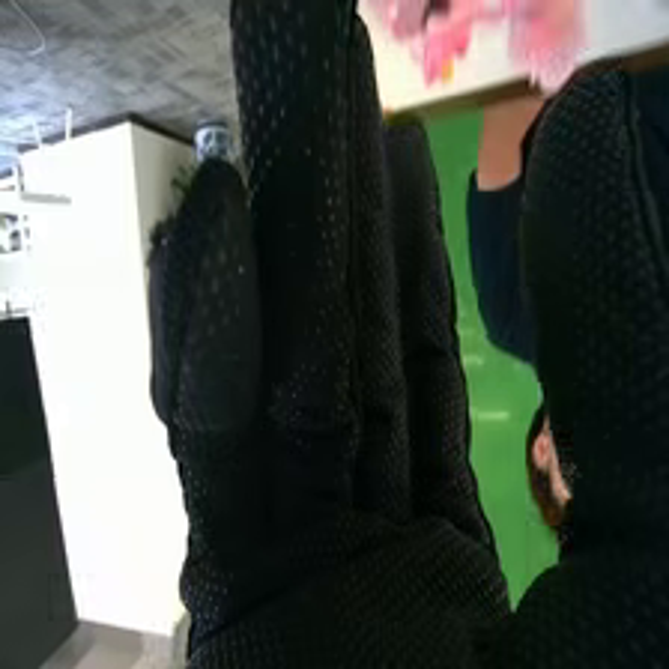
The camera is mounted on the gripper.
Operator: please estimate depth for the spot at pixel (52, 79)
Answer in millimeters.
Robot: Around 1932 millimeters.
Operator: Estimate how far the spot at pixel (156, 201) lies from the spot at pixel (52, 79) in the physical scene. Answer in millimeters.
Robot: Around 793 millimeters.
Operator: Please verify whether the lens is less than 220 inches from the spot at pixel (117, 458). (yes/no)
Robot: Yes.
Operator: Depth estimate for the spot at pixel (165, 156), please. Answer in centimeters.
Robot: Around 270.6 centimeters.
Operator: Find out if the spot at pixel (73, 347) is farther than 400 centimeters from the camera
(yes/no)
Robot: No.
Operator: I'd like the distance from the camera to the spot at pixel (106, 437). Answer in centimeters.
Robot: Around 274.0 centimeters.
